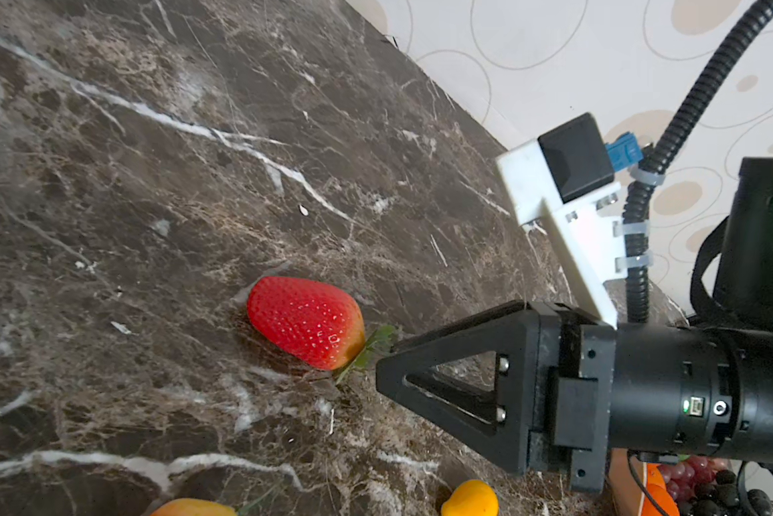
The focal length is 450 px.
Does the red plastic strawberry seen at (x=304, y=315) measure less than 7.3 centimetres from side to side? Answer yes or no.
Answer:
Yes.
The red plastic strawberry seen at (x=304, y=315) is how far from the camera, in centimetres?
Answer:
Roughly 21.8 centimetres.
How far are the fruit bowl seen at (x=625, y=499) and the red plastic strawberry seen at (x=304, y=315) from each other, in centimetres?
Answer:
roughly 27.7 centimetres
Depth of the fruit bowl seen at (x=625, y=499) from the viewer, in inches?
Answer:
Roughly 13.4 inches from the viewpoint.
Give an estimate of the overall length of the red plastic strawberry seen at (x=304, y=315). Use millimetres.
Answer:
I'd put the red plastic strawberry seen at (x=304, y=315) at 65 millimetres.
